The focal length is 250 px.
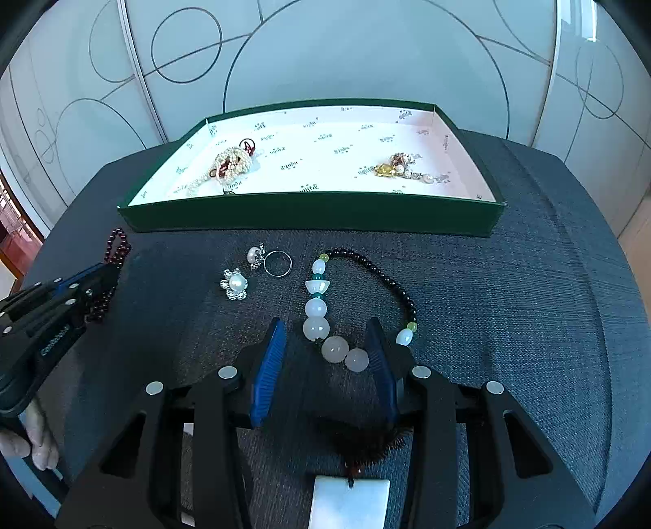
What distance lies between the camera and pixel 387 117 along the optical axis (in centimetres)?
28.3

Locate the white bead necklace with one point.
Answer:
[322, 323]

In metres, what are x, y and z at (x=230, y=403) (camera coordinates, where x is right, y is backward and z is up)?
(-0.029, -0.063, -0.042)

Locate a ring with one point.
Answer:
[278,263]

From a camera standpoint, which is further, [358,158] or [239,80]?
[239,80]

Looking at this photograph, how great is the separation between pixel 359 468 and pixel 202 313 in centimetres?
12.9

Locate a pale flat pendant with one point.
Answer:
(349,505)

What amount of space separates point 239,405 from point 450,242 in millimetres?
164

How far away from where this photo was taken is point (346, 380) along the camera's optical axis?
116 millimetres

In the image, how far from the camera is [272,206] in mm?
163

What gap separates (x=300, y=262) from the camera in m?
0.164

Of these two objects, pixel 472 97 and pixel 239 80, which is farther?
pixel 239 80

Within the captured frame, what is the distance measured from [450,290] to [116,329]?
24.4cm

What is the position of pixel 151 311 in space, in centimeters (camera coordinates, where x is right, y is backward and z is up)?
(-12.7, -14.8, -3.5)

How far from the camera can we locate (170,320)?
0.143 meters

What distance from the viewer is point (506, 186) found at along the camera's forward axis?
20.3 cm

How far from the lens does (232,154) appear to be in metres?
0.239

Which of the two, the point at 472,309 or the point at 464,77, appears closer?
the point at 472,309

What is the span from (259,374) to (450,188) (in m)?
0.212

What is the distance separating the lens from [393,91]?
0.993 feet
